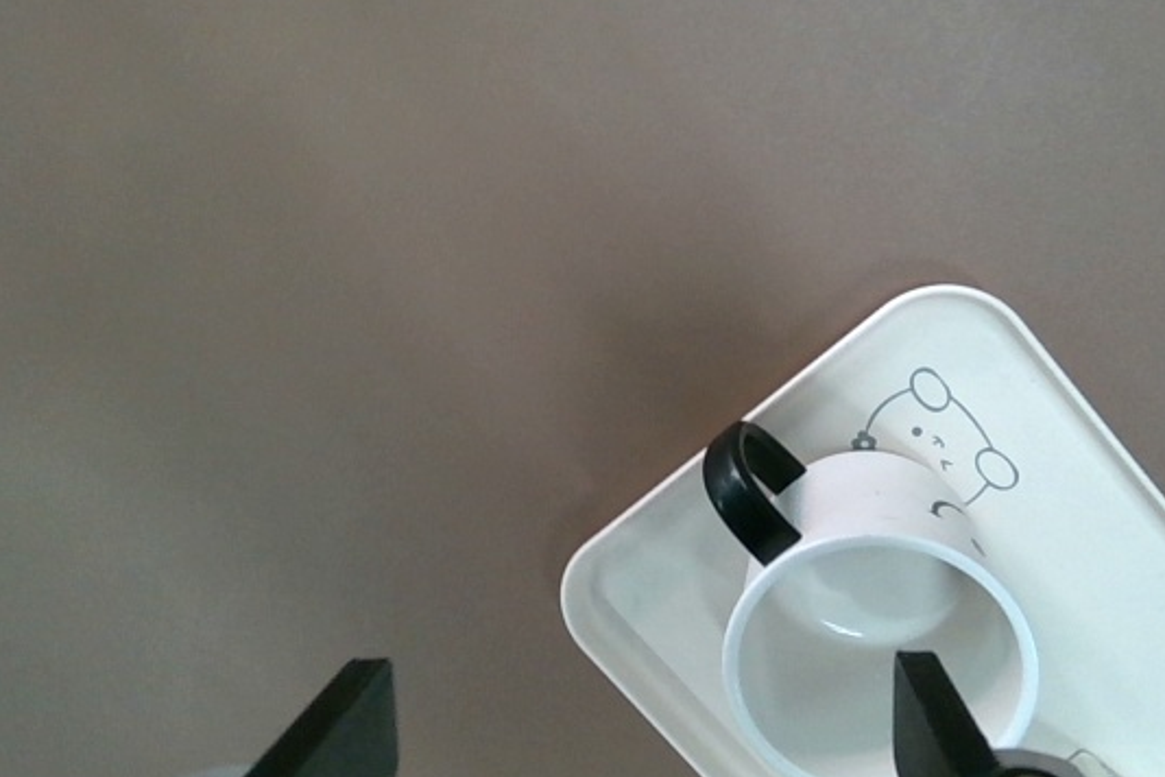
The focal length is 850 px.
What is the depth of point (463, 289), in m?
0.334
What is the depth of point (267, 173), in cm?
33.2
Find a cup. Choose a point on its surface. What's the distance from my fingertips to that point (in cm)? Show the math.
Where the fingertips would meet: at (649, 671), depth ≈ 16.4 cm
Cup: at (867, 570), depth ≈ 33.7 cm
Forward = object depth − fingertip depth = 33.7 − 16.4 = 17.3 cm
Right of the fingertips ≈ 7.6 cm
Down from the fingertips ≈ 2.5 cm
Distance = √(forward² + right² + down²) = √(17.3² + 7.6² + 2.5²) = 19.1 cm
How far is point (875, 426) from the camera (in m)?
0.325
